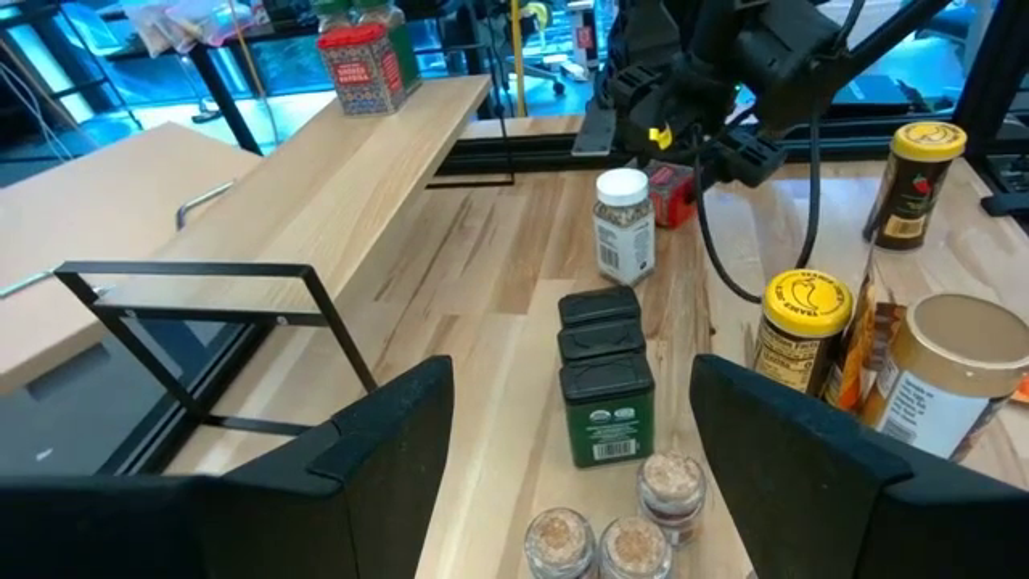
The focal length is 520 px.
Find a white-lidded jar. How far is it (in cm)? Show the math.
Position in the image: (621, 224)
Edges: (593, 230), (655, 223)
Span in the image = sqrt((655 - 593)^2 + (230 - 223)^2) = 62 px
True span: about 5.6 cm
Depth = focal length * true span / span in the image = 520 * 5.6 / 62 = 47.0 cm
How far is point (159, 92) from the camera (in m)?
3.574
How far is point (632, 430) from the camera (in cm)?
34.4
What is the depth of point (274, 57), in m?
3.230
